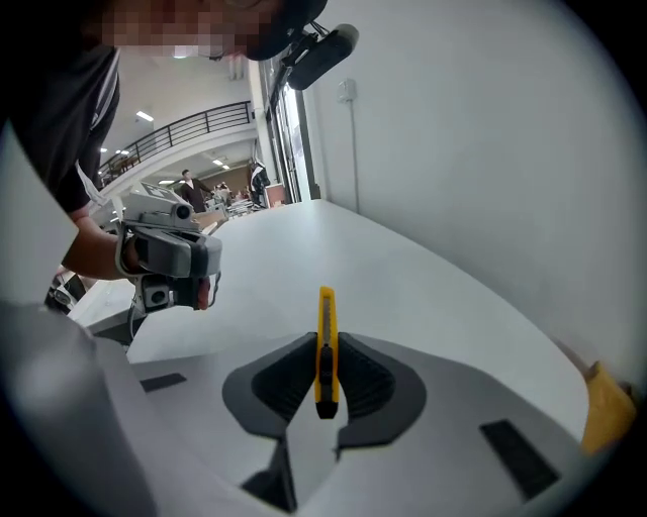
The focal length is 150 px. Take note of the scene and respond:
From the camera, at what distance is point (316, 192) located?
179.8cm

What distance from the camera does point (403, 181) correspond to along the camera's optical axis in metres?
0.407

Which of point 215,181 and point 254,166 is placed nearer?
point 254,166

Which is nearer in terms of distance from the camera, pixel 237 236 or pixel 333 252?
pixel 333 252

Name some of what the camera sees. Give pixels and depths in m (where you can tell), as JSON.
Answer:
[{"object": "white table", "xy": [404, 294], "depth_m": 0.205}, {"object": "yellow utility knife", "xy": [324, 344]}]

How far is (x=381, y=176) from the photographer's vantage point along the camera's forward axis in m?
0.478

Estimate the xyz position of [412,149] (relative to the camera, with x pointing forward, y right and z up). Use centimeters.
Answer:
(33.6, 24.0, 29.5)

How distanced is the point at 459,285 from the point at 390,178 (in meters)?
0.394

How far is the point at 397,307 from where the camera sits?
0.187 metres

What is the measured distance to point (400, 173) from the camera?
405mm

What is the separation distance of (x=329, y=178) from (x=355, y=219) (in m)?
0.445

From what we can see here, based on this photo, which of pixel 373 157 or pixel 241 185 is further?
pixel 241 185

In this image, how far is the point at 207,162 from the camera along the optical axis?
404.8 centimetres

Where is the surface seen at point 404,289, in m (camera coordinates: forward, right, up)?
(0.213, 0.119, -0.050)

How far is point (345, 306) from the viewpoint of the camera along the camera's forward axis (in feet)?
0.663

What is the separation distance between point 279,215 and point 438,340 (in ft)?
2.368

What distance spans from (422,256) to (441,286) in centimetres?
8.7

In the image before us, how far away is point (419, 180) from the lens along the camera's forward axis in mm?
361
